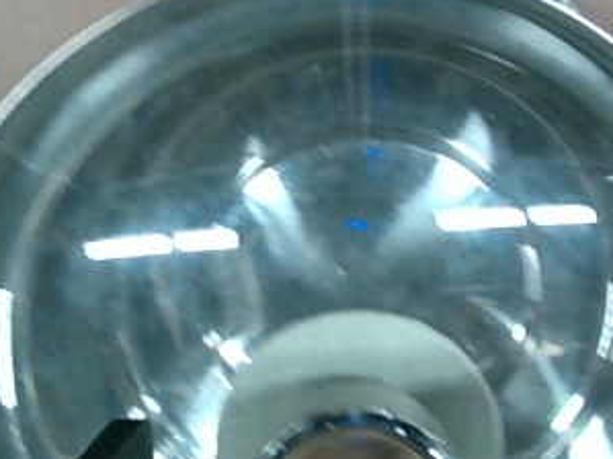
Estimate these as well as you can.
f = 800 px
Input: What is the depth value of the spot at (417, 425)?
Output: Estimated at 0.171 meters.
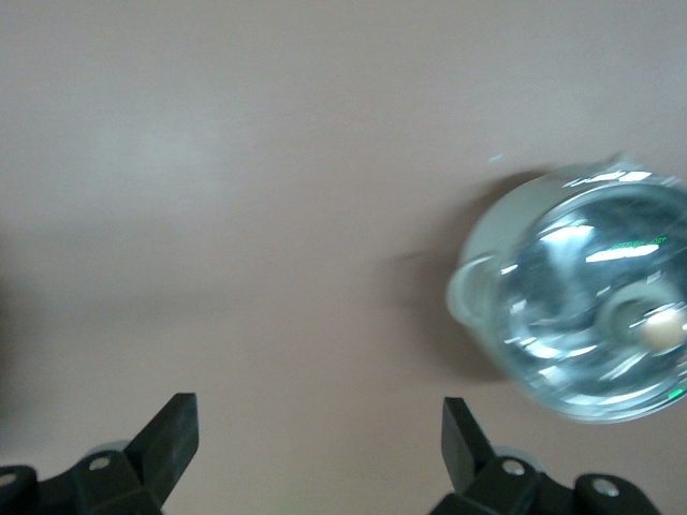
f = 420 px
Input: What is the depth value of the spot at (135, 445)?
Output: Estimated at 0.116 meters.
